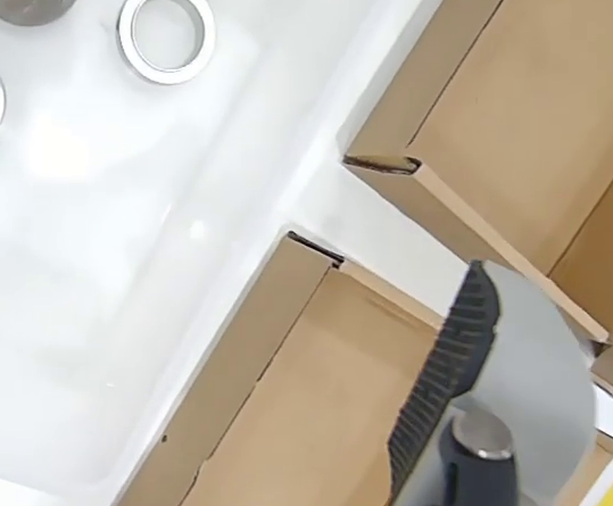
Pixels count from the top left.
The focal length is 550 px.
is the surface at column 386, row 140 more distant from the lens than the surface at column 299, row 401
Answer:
no
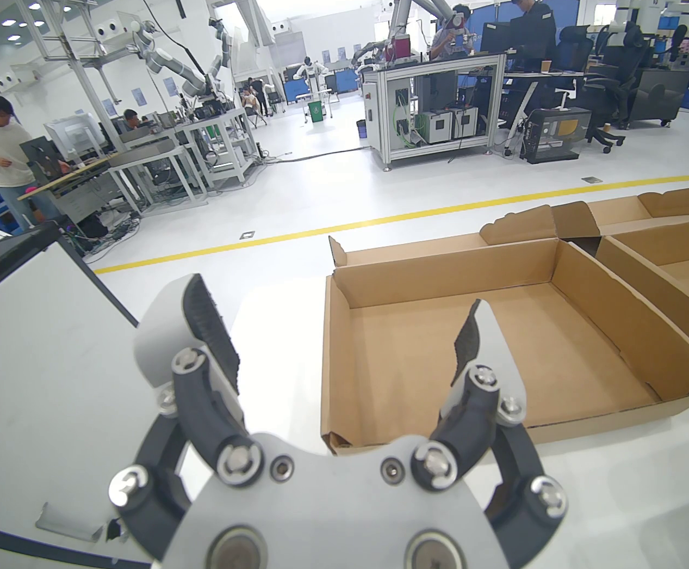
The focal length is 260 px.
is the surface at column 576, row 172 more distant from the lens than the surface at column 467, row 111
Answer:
no
